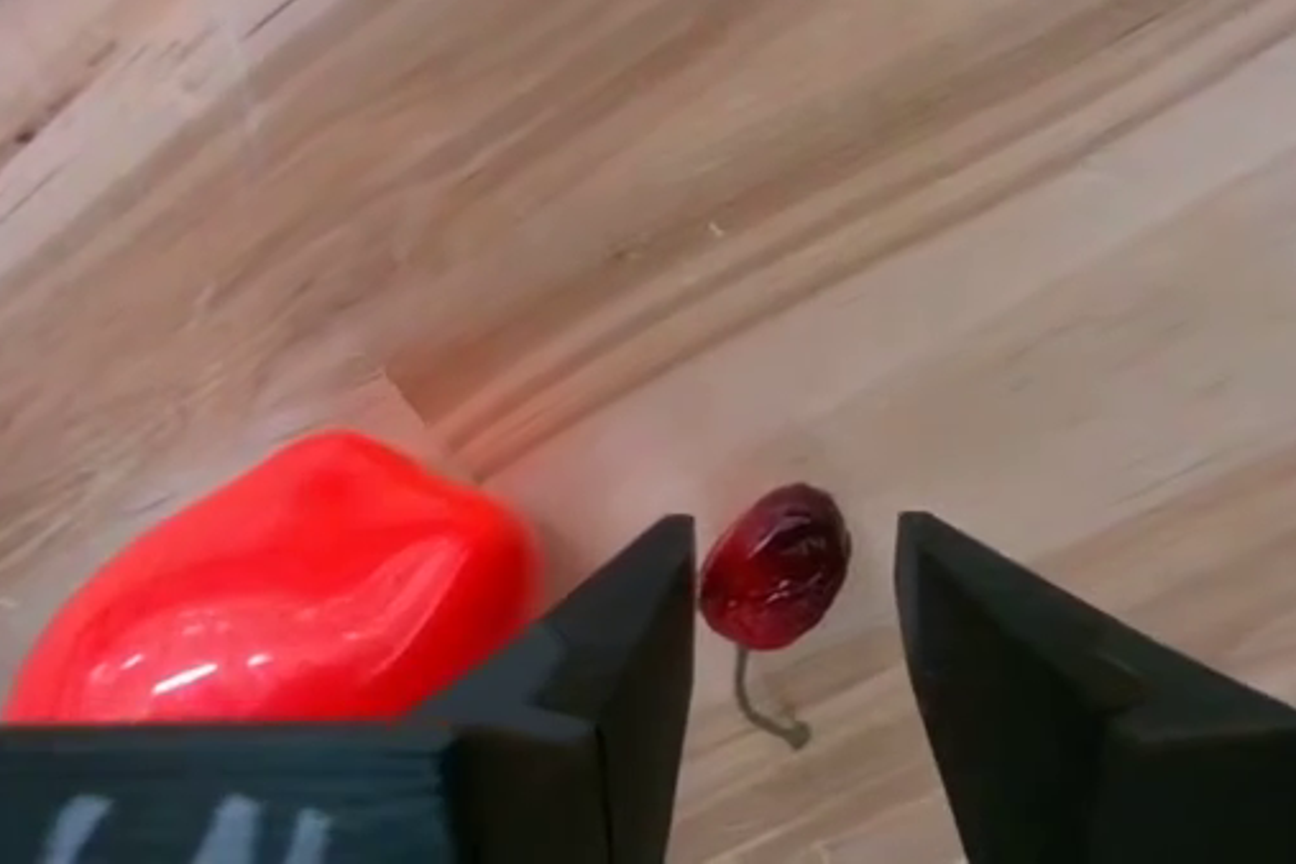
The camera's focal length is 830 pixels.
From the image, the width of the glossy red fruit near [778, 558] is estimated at 0.9 inches.
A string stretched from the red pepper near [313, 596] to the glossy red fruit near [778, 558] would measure 2.2 inches.
